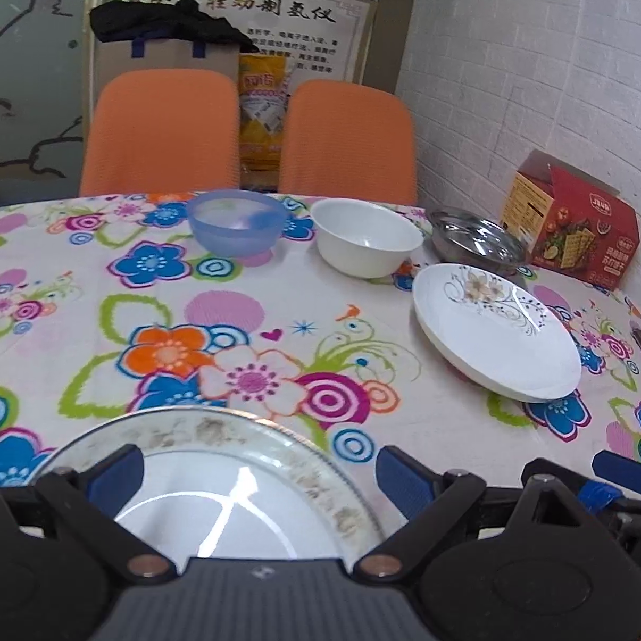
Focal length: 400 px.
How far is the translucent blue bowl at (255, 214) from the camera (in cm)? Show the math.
True size ≈ 8.7 cm
Opposite edges: (189, 223), (285, 223)
Size in the image = 285 - 189 = 96 px
Distance = focal length · true size / size in the image = 400 · 8.7 / 96 = 36.2 cm
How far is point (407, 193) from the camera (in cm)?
92.5
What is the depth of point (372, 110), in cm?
82.8
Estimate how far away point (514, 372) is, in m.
0.298
